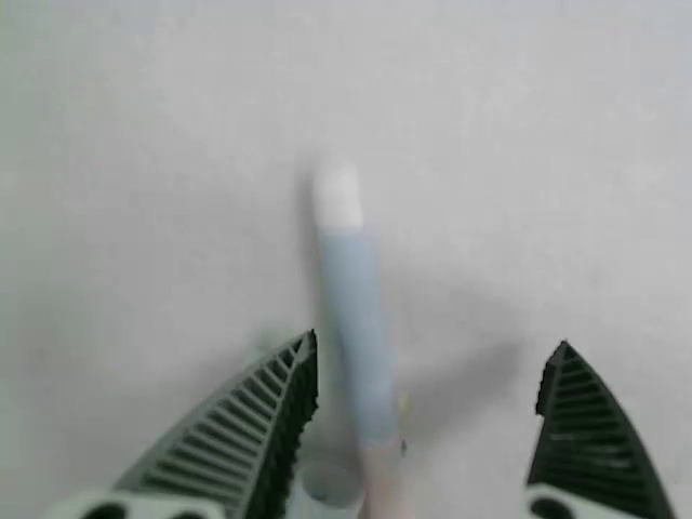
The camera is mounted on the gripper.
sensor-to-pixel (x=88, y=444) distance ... 15 cm
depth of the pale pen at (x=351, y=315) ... 14 cm
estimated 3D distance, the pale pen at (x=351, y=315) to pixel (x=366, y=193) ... 3 cm
